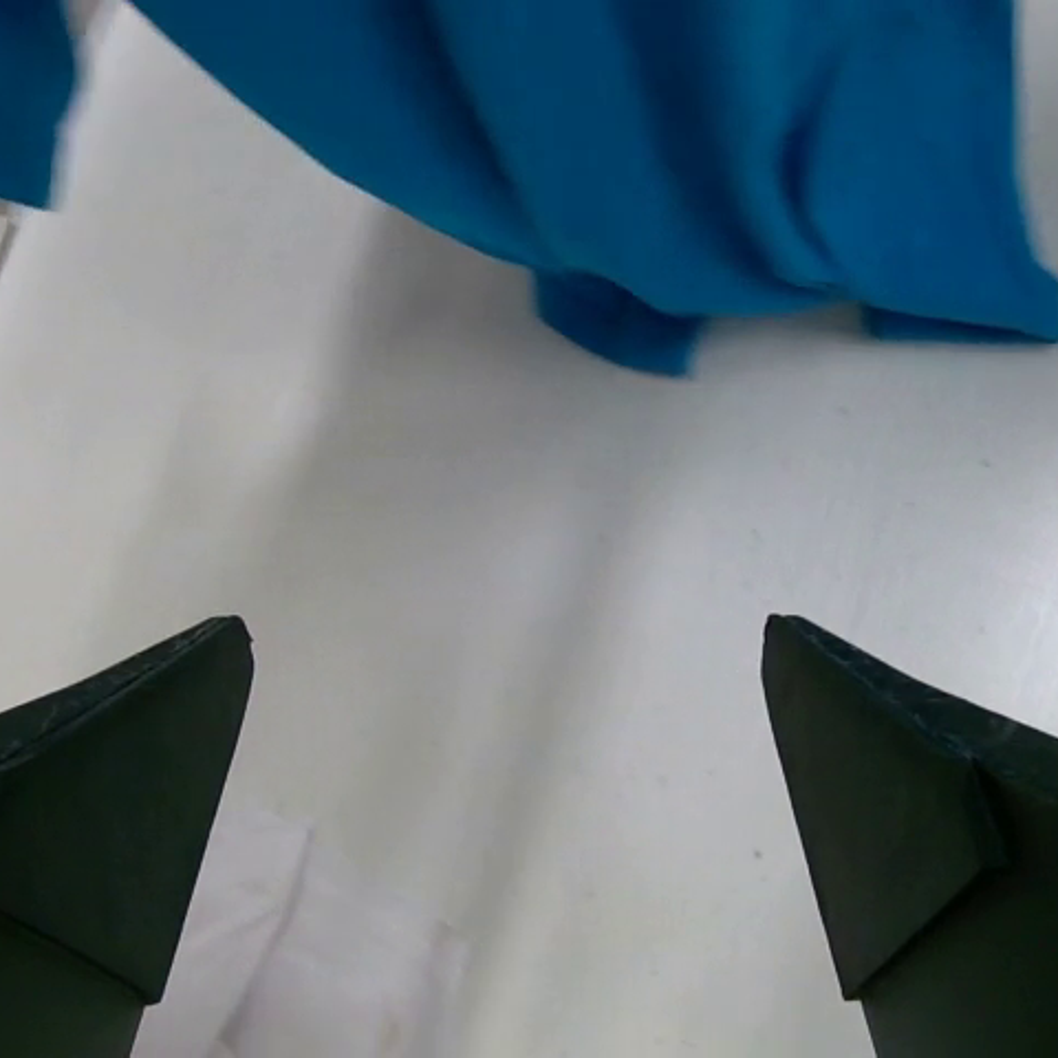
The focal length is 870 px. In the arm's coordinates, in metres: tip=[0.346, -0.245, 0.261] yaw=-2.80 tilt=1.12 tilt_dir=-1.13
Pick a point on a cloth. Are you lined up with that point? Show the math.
Cloth: pixel (686, 164)
Spot straight below the gripper: (630, 696)
Gap right in the picture ~ 0.035 m
Gap up in the picture ~ 0.168 m
Picture right, in the arm's axes = (cos(yaw), sin(yaw)) = (cos(-2.80), sin(-2.80)) = (-0.942, -0.335)
Picture up, in the arm's axes = (-sin(yaw), cos(yaw)) = (0.335, -0.942)
Move = gap right * picture right + gap up * picture up = 0.035 * (-0.942, -0.335) + 0.168 * (0.335, -0.942) = (0.023, -0.170) m
Goal = tip + move = (0.346, -0.245) + (0.023, -0.170) = (0.369, -0.415) m
Length of the move = sqrt(0.023**2 + (-0.170)**2) = 0.172 m
Lined up (within 0.02 m)? 0.172 >= 0.02, so no
